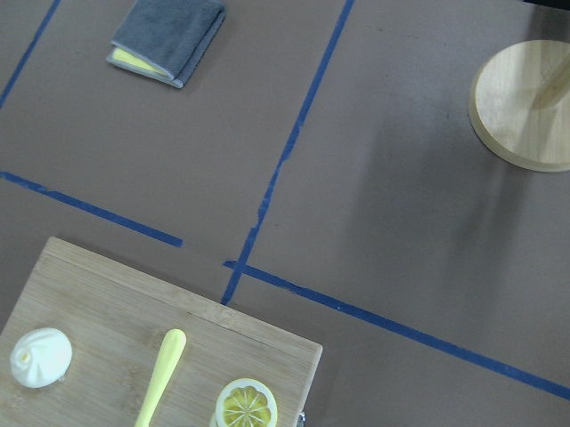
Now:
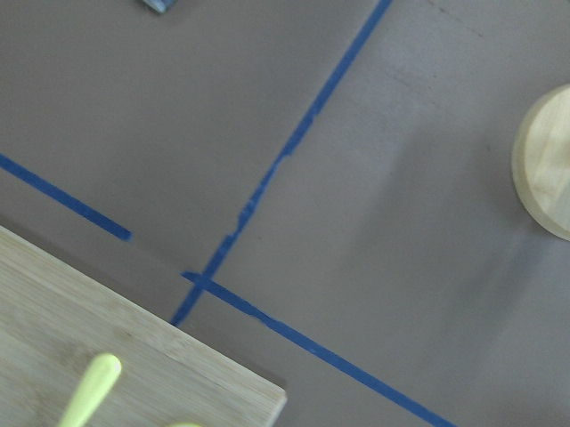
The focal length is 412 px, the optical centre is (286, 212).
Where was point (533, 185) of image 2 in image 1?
[493, 133]
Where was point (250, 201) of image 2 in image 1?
[264, 199]
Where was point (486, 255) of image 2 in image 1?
[470, 199]
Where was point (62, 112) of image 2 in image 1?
[126, 169]
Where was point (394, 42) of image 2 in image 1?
[350, 61]
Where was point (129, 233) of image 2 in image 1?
[181, 241]
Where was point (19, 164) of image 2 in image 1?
[102, 209]
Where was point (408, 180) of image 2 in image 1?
[385, 155]
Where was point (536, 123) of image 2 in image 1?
[480, 85]
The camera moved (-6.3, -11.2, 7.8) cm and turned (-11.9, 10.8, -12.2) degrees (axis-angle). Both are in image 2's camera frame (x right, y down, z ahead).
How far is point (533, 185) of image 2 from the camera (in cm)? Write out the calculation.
In image 1: (493, 133)
Lens distortion: small
Corrected for the turn = (493, 133) rotated by (11.9, -10.8, 12.2) degrees = (431, 87)
Shift in x = 431 - 533 = -102 px
Pixels from centre = 431 - 286 = 145 px
Depth = (focal length * move right - pixels from centre * move ahead) / shift = (412 * (-6.3) - 145 * 7.8) / (-102) = (-2595.6 - 1131) / (-102) = -3726.6 / (-102) = 36.5 cm
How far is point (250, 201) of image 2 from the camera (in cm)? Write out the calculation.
In image 1: (264, 199)
Lens distortion: small
Corrected for the turn = (264, 199) rotated by (11.9, -10.8, 12.2) degrees = (196, 97)
Shift in y = 97 - 201 = -104 px
Pixels from centre = 97 - 212 = -115 px
Depth = (focal length * move down - pixels from centre * move ahead) / shift = (412 * (-11.2) - (-115) * 7.8) / (-104) = (-4614.4 - (-897)) / (-104) = -3717.4 / (-104) = 35.7 cm
